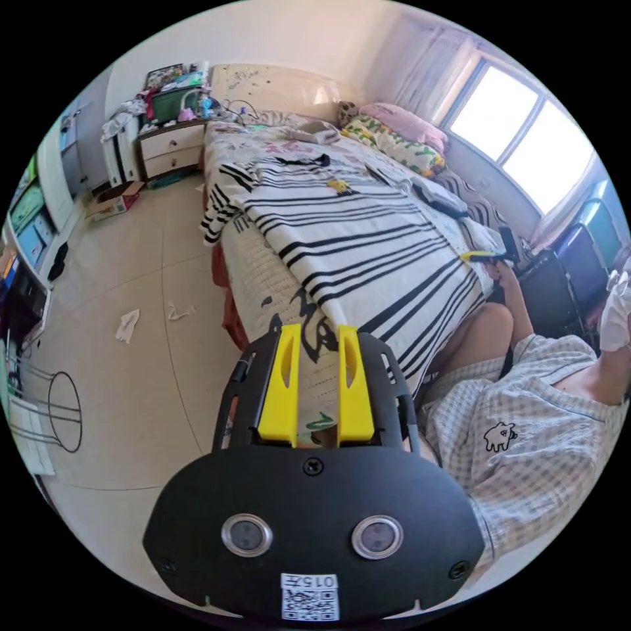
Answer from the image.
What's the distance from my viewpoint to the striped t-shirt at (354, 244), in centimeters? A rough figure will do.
32 cm, roughly.
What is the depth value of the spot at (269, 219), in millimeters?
Its depth is about 269 mm.
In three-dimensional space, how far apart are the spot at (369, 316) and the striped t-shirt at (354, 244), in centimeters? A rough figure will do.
Around 16 cm, point to point.
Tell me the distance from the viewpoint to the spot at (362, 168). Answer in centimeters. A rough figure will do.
Around 59 cm.
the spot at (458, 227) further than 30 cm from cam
yep
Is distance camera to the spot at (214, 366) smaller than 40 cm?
nope
